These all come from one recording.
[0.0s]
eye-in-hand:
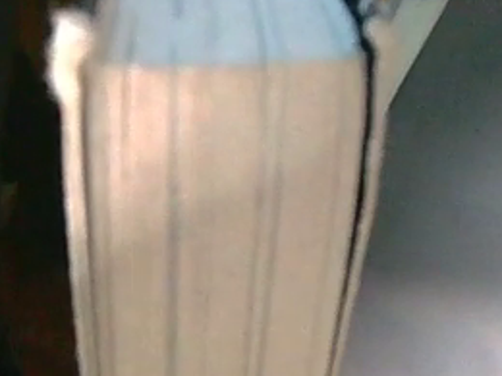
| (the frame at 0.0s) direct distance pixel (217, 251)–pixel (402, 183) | 168 millimetres |
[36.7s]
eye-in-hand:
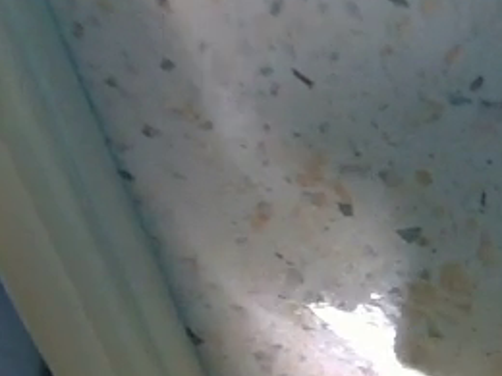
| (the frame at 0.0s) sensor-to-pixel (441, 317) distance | 212 millimetres |
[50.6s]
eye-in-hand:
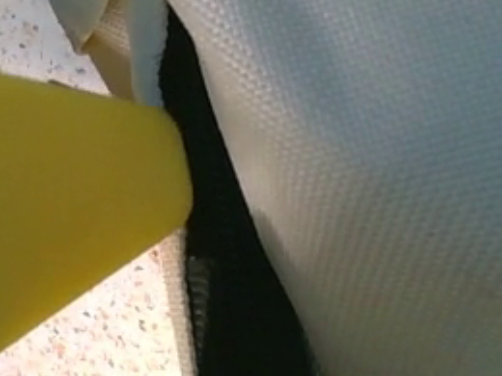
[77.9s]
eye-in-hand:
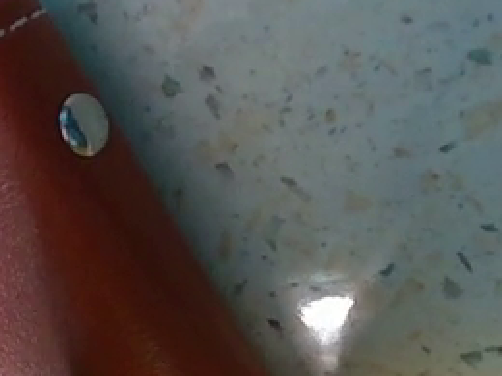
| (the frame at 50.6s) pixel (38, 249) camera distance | 80 millimetres |
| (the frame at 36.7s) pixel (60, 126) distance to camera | 100 millimetres |
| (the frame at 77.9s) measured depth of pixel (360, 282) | 93 millimetres |
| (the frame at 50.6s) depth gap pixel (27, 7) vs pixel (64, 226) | 134 millimetres |
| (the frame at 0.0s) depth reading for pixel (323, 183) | 48 millimetres |
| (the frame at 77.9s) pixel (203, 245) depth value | 95 millimetres |
